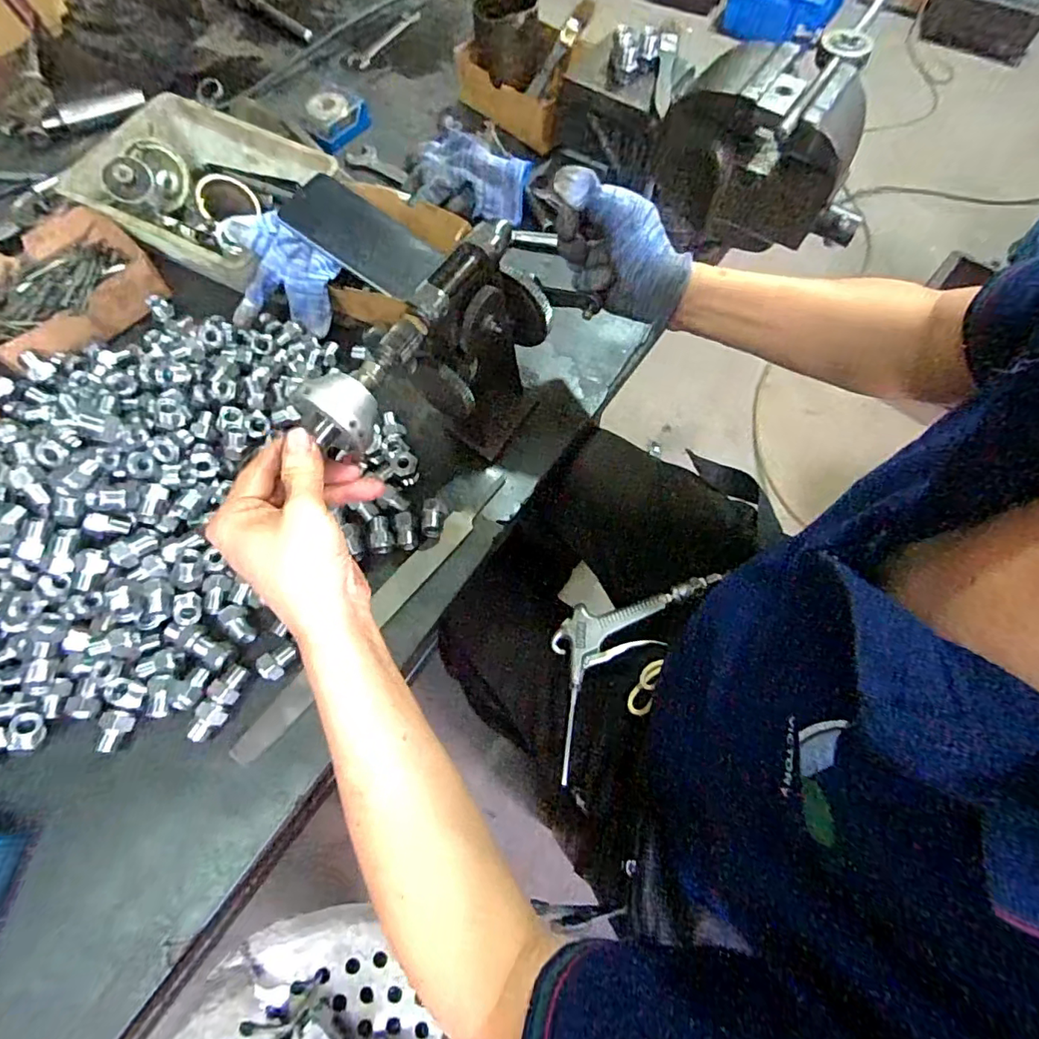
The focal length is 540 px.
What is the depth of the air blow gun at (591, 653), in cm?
54.8
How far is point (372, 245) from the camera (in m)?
0.545
